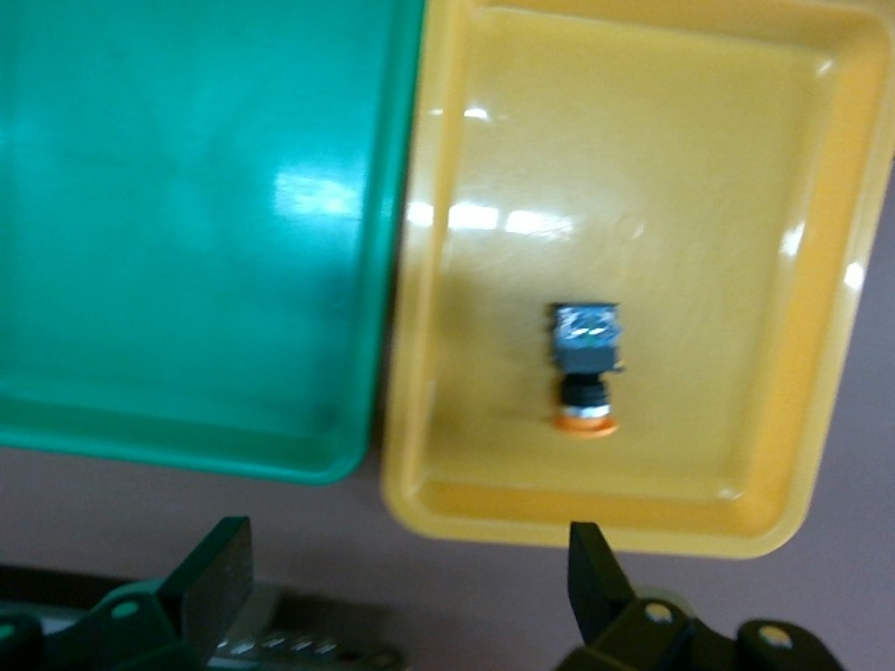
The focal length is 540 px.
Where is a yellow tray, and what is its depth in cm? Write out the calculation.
Location: (676, 161)
Opposite edges: (403, 247), (860, 284)
Apparent size = √((860 − 403)² + (284 − 247)²) = 458 px
Real size ≈ 26.6 cm
Distance = focal length × real size / apparent size = 540 × 26.6 / 458 = 31.4 cm
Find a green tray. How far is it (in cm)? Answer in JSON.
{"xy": [203, 153], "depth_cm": 30.7}
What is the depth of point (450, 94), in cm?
28.8
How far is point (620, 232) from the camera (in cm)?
32.7
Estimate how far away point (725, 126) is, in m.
0.32
